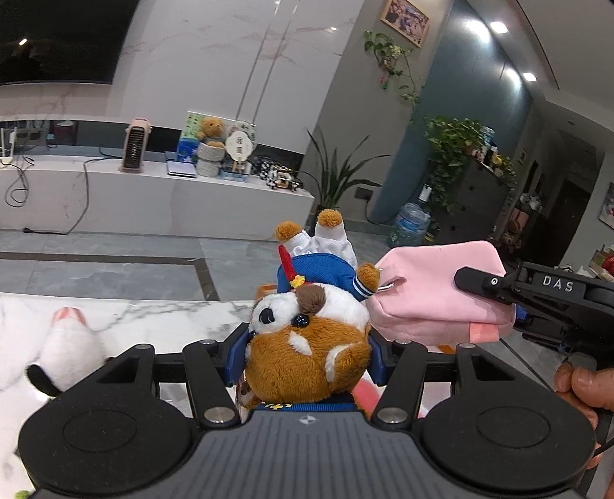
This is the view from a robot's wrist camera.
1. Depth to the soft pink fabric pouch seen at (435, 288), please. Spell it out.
twenty-one centimetres
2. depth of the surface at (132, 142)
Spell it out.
one hundred five centimetres
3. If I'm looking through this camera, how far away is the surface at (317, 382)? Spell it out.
eleven centimetres
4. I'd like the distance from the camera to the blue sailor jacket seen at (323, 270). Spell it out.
fifteen centimetres
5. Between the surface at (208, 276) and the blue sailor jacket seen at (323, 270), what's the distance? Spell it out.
one hundred thirteen centimetres
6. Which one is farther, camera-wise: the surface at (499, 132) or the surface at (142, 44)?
the surface at (499, 132)
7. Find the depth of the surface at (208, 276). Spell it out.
one hundred twenty centimetres
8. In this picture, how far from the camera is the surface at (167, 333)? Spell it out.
thirty-seven centimetres
